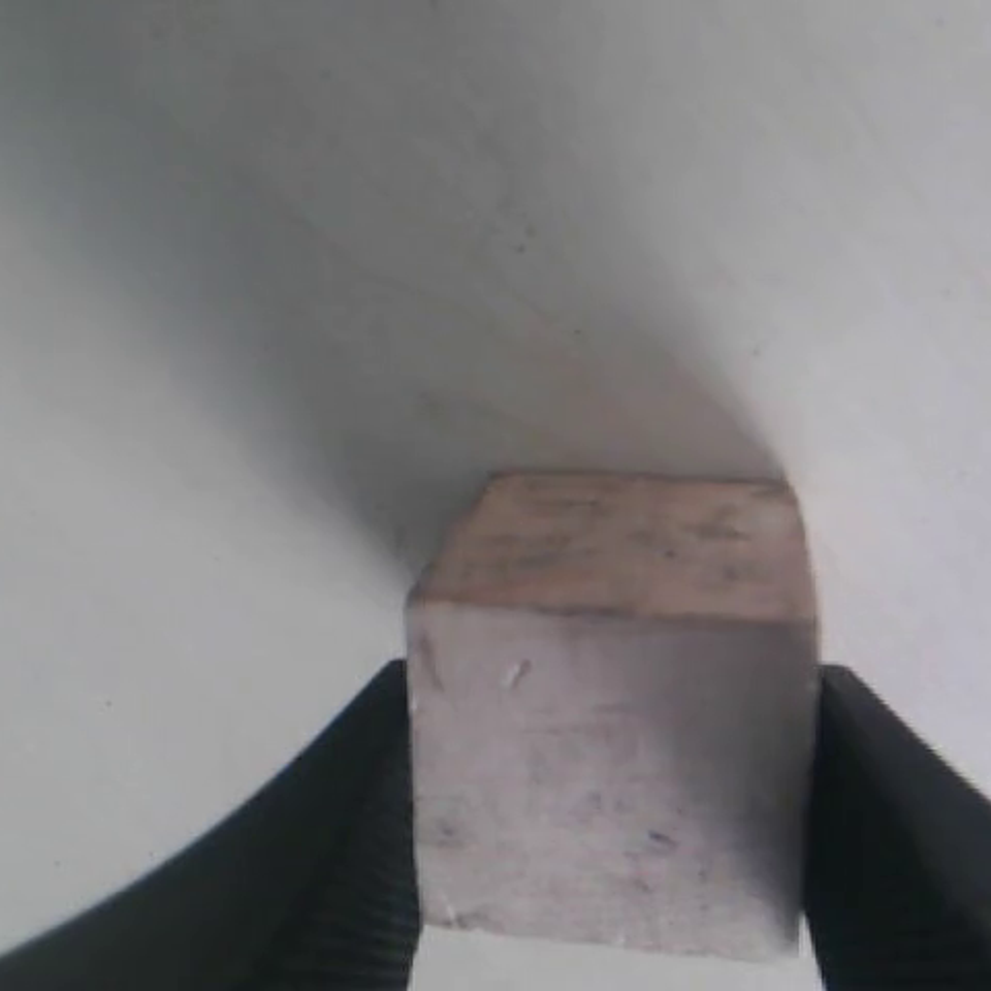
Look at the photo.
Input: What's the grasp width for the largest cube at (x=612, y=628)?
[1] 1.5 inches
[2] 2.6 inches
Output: [1] 1.5 inches
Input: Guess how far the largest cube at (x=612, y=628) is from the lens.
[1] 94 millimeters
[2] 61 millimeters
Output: [1] 94 millimeters
